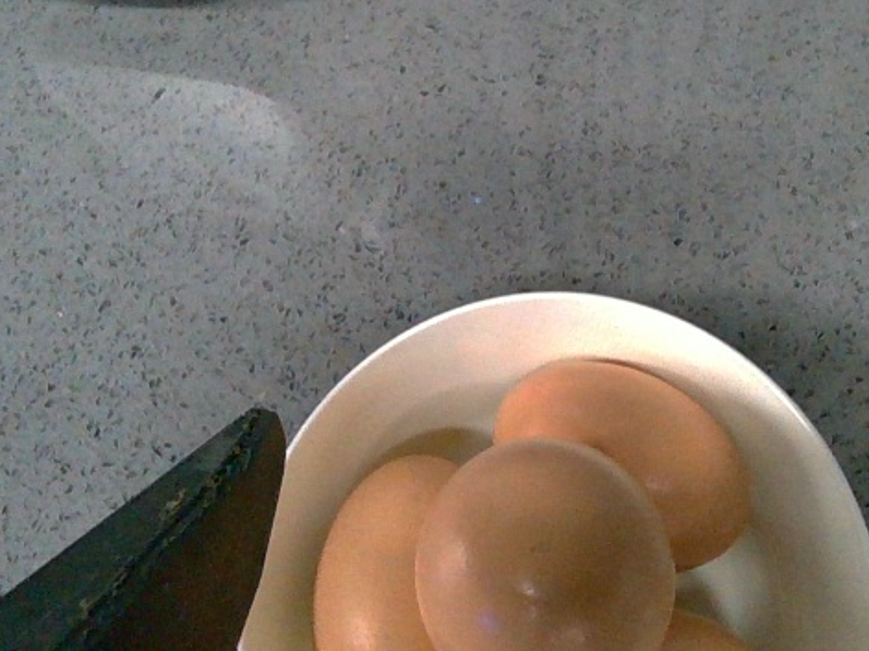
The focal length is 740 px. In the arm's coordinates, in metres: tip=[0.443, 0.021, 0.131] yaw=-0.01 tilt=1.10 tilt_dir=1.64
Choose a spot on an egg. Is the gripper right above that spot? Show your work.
Egg: at (545, 559)
Going straight down, the gripper lands at: (573, 460)
Error right in the image: about -0.004 m
Error up in the image: about -0.014 m
Image right, in the arm's axes = (cos(yaw), sin(yaw)) = (cos(-0.01), sin(-0.01)) = (1.000, -0.010)
Image up, in the arm's axes = (-sin(yaw), cos(yaw)) = (0.010, 1.000)
Move = error right * image right + error up * image up = -0.004 * (1.000, -0.010) + (-0.014) * (0.010, 1.000) = (-0.004, -0.014) m
Target = tip + move = (0.443, 0.021) + (-0.004, -0.014) = (0.439, 0.007) m
Distance to move = sqrt((-0.004)^2 + (-0.014)^2) = 0.015 m
Lined up (within 0.02 m)? 0.015 < 0.02, so yes
